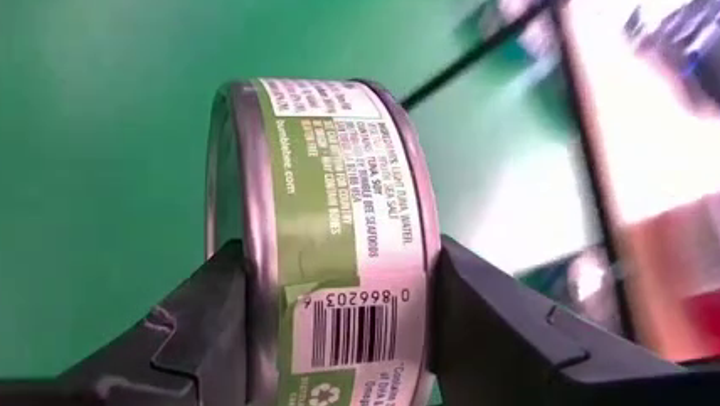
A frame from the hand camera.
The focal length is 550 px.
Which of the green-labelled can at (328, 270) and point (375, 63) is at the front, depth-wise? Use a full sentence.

Weighing the green-labelled can at (328, 270) against point (375, 63) for camera distance, the nearer is the green-labelled can at (328, 270).

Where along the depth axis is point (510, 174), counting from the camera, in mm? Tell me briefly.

The distance between the lens and point (510, 174) is 477 mm.

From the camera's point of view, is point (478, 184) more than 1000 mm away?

no

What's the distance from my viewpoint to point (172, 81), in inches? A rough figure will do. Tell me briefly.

Along the camera's viewing axis, point (172, 81) is 11 in out.

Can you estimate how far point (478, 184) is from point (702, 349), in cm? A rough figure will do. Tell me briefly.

Going straight from point (702, 349) to point (478, 184) covers 24 cm.

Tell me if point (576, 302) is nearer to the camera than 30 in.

yes

